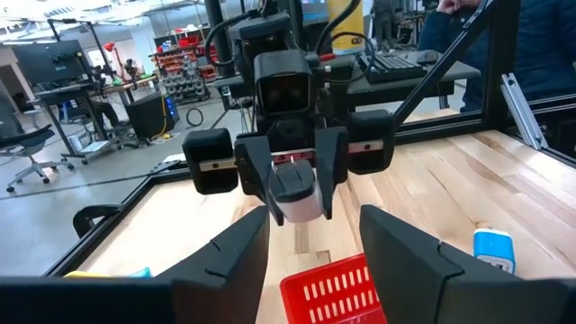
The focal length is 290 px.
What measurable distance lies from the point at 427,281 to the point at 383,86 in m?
0.825

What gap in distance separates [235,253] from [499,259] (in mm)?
285

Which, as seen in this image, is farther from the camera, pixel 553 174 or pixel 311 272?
pixel 553 174

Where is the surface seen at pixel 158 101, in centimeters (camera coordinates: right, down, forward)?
(-180.1, -86.7, 396.4)

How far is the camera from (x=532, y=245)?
303mm

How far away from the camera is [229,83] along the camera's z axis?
947 millimetres

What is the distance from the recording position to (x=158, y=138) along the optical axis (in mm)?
4067

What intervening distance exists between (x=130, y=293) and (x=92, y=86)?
4.369 metres

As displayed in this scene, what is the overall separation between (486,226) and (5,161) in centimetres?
548.1

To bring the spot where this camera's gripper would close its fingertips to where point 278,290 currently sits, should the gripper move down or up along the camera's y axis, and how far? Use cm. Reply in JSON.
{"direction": "down", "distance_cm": 11.5}

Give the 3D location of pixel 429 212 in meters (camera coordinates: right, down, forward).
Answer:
(0.183, 0.063, 0.381)

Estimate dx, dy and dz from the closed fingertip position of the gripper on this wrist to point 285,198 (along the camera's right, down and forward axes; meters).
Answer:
(-0.013, -0.001, 0.049)

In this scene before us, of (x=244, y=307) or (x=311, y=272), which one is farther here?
(x=311, y=272)

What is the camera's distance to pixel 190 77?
5068 millimetres

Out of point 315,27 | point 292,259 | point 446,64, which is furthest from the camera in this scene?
point 315,27

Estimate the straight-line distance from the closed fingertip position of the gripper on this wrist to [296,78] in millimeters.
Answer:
154

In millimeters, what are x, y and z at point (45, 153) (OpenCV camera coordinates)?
(-3167, -145, 3721)

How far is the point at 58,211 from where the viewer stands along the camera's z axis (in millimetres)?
2649

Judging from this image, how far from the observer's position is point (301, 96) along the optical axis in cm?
24.9

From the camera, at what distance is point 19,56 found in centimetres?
325.2

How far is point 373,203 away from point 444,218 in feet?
0.306

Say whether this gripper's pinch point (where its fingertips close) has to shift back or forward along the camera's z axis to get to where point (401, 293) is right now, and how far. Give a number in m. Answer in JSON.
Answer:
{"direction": "back", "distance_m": 0.034}

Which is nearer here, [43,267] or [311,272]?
[311,272]

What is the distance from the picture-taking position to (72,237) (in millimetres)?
2194

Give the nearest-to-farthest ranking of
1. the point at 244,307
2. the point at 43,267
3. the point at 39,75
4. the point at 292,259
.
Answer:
1. the point at 244,307
2. the point at 292,259
3. the point at 43,267
4. the point at 39,75

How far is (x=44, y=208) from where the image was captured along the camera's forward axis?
276.7 cm

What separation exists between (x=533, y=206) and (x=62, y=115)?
4.695 meters
